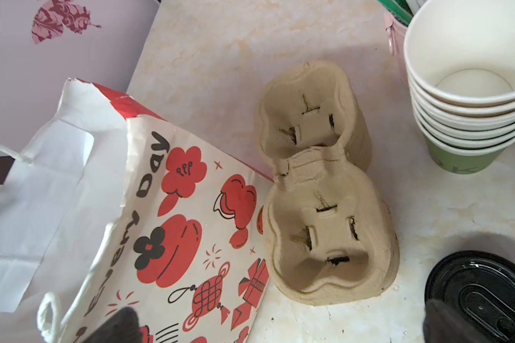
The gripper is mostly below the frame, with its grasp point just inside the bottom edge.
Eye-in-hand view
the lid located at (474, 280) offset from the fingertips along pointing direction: 136 mm.
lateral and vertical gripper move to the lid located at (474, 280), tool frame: 181 mm right, then 132 mm down.
